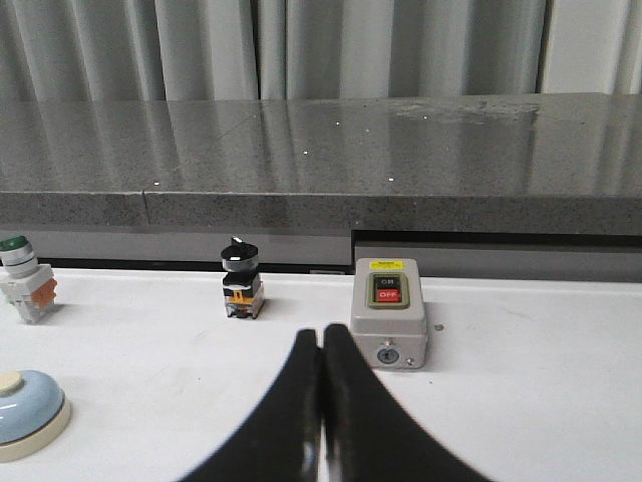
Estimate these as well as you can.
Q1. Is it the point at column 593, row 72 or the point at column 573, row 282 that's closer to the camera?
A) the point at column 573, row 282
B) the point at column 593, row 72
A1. A

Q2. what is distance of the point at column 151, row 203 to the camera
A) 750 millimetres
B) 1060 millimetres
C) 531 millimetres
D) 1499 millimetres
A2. C

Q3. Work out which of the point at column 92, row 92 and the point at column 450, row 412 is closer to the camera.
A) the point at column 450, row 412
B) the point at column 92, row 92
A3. A

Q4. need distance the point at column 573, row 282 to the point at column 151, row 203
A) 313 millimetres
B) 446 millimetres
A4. B

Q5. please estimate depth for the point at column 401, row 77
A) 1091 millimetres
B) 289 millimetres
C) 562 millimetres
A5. A

